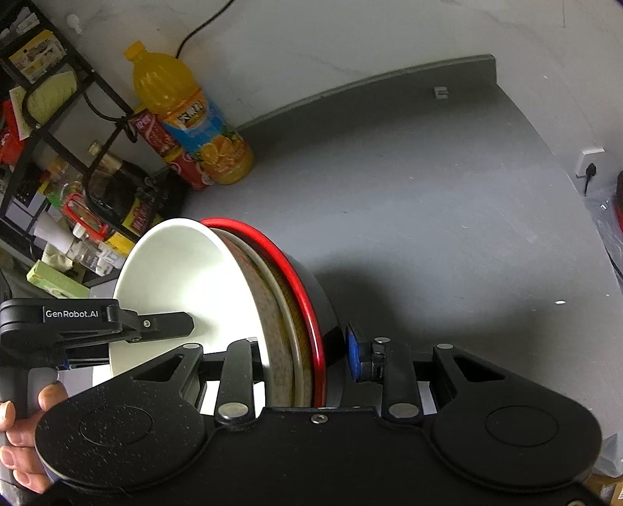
**Question:** Straight-line distance, the orange juice bottle seen at (194, 121) to the red can seen at (175, 155)?
(1) 59 millimeters (2) 96 millimeters
**Answer:** (2)

**Question:** Camera-to-red can seen at (175, 155) range?
(1) 229 millimeters (2) 418 millimeters
**Answer:** (2)

**Question:** Can you tell how far the spot at (169, 96) is from the camera?
(1) 144 millimeters (2) 669 millimeters (3) 67 millimeters (4) 310 millimeters
**Answer:** (4)

**Question:** what depth is the orange juice bottle seen at (194, 121) at
(1) 178 millimeters (2) 349 millimeters (3) 687 millimeters (4) 90 millimeters
**Answer:** (2)

**Question:** Distance of the spot at (339, 87) from camera < 500 millimeters?
(1) No (2) Yes
**Answer:** (2)

